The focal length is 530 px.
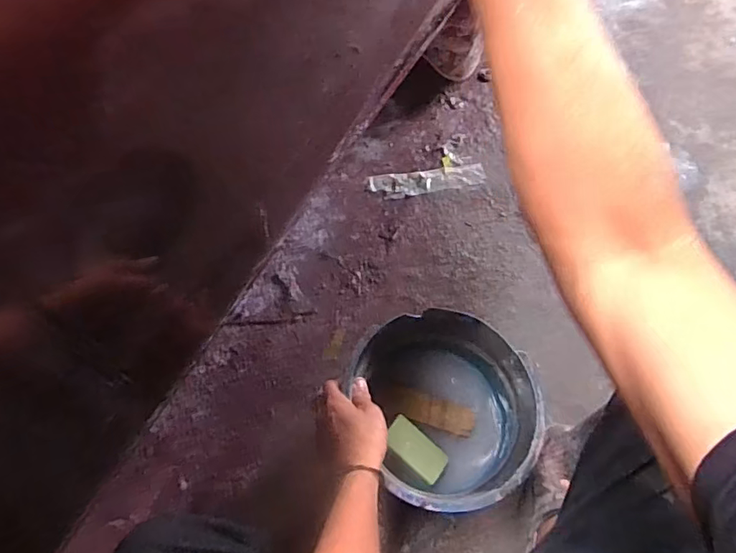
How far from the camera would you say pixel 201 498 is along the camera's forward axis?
0.843 meters

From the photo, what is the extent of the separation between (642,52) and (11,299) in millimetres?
1356

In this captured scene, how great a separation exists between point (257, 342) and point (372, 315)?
0.216 metres

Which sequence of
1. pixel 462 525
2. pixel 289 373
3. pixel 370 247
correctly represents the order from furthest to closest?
pixel 370 247
pixel 289 373
pixel 462 525

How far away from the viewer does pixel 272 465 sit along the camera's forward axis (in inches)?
34.23

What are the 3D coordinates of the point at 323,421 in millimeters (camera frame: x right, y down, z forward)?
(-57, 189, 688)

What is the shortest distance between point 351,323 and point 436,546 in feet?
1.285

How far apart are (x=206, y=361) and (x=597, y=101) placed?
824 mm

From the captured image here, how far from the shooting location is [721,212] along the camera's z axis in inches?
42.23

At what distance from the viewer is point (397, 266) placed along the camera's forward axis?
1.036m

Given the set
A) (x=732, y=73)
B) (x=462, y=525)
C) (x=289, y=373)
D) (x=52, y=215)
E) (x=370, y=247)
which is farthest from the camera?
(x=732, y=73)

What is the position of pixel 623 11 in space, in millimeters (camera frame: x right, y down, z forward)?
(637, -660, 1319)

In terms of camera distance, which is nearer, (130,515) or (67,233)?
(67,233)

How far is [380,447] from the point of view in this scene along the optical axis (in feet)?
2.074

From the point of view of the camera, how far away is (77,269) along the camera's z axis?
468mm

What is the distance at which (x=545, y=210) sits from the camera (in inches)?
12.25

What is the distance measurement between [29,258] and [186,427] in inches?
20.88

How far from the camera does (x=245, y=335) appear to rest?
967 millimetres

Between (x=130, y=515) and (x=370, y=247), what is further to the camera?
(x=370, y=247)

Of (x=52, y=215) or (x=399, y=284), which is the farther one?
(x=399, y=284)

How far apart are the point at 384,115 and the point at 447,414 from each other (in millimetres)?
696

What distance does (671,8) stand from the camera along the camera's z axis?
131.4cm

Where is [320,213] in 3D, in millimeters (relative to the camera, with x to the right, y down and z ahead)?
(-98, -129, 1085)
